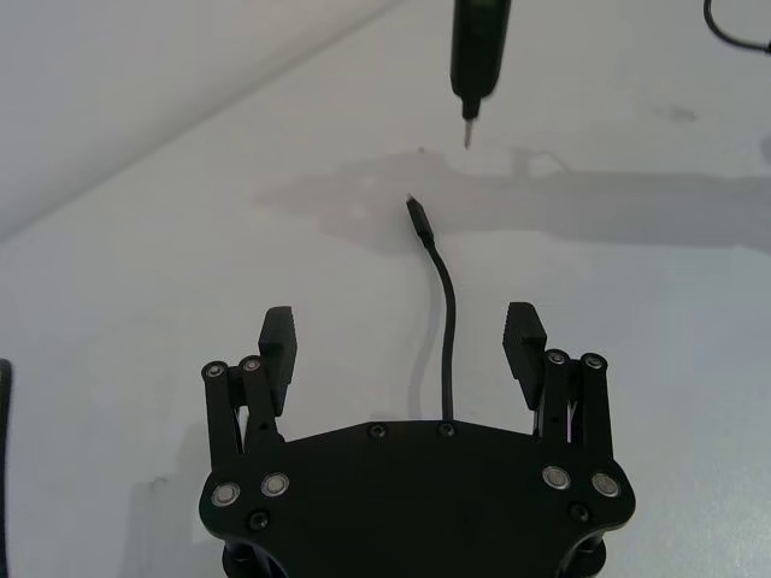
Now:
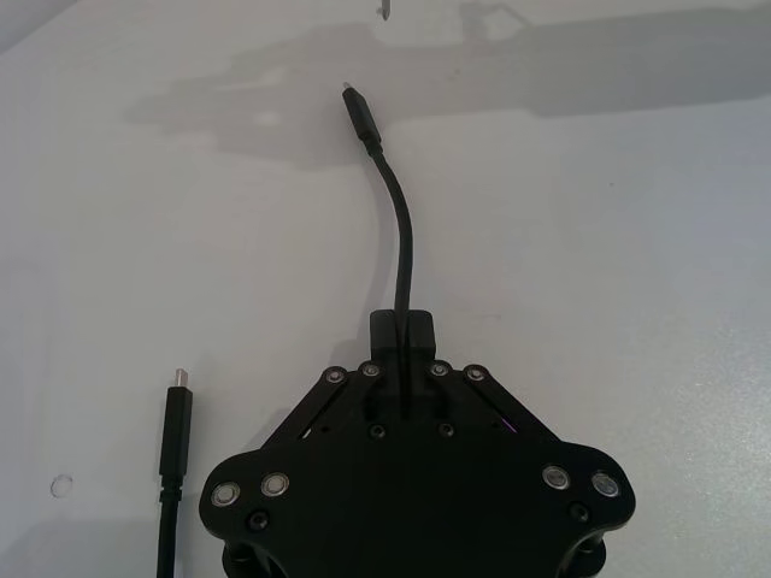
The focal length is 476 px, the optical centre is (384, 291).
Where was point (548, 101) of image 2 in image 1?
[577, 228]
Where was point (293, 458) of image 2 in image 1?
on the gripper
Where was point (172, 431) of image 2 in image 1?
hidden
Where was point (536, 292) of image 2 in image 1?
hidden
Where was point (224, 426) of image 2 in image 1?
hidden
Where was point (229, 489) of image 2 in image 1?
on the gripper
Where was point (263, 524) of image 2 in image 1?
on the gripper
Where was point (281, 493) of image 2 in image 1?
on the gripper
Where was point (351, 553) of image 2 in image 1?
on the gripper
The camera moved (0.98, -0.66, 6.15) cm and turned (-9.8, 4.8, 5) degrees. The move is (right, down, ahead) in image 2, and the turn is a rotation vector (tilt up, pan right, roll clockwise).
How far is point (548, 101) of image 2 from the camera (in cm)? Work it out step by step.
In image 1: (577, 228)
Lens distortion: small
Without the rotation = (577, 228) rotated by (9.8, -4.8, -5) degrees = (529, 130)
Parallax in y = 130 - 101 = 29 px
Pixels from centre = 130 - 291 = -161 px
Depth = (focal length * move down - pixels from centre * move ahead) / parallax = (476 * (-0.66) - (-161) * 6.15) / 29 = (-314.16 - (-990.15)) / 29 = 675.99 / 29 = 23.3 cm
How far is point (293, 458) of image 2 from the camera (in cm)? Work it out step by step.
In image 1: it moves with the camera, so can't triangulate
Depth ~ 10.6 cm
